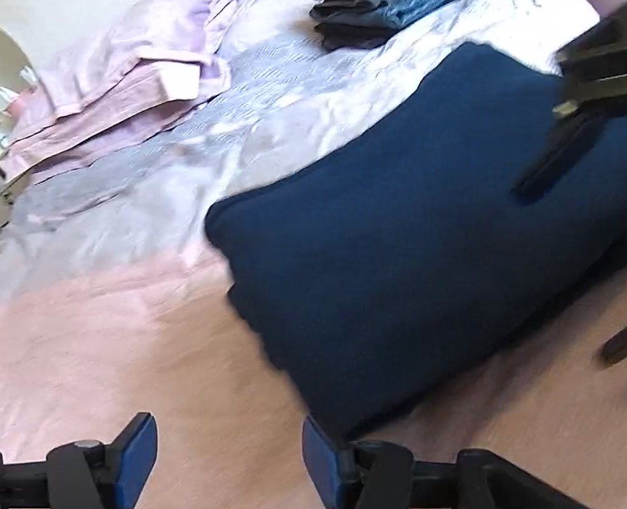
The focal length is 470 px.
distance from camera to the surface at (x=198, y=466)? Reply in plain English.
0.263m.
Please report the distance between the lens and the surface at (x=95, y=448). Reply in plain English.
The camera is 0.089m from the surface at (x=95, y=448).
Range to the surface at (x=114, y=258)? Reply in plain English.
Approximately 0.588m.
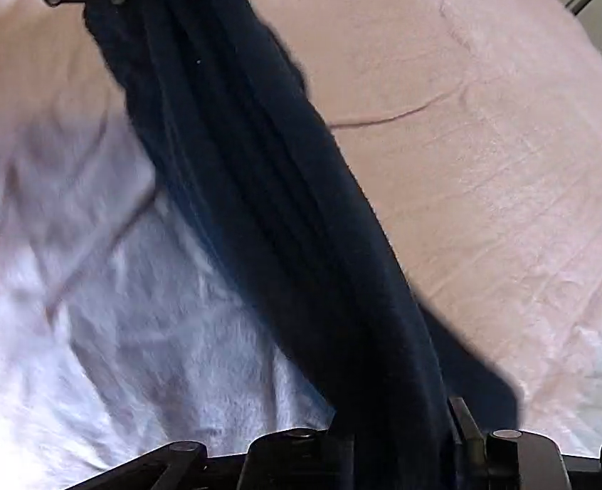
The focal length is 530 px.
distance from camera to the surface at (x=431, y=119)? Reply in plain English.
0.426m.
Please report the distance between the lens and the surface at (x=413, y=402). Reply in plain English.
The camera is 0.104m from the surface at (x=413, y=402).
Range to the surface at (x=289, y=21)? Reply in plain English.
Approximately 0.413m.
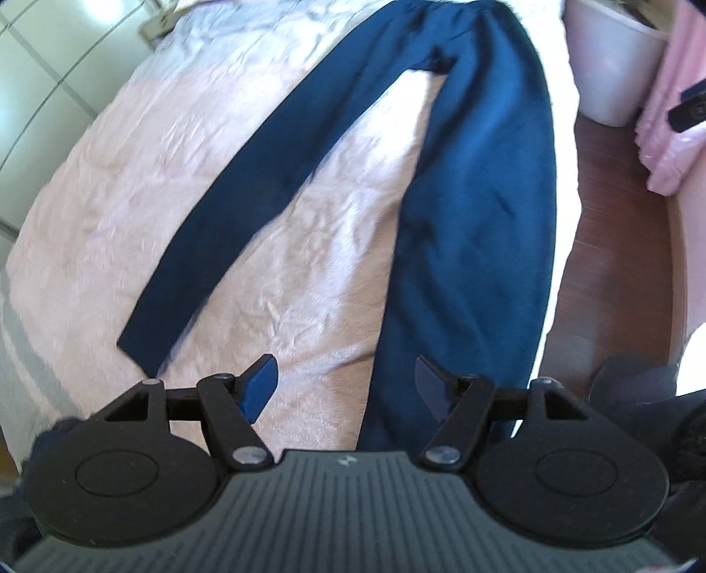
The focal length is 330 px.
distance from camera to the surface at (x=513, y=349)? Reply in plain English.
0.267m.
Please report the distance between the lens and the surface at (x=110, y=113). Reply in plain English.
The camera is 0.766m from the surface at (x=110, y=113).
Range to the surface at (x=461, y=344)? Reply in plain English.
Approximately 0.276m.
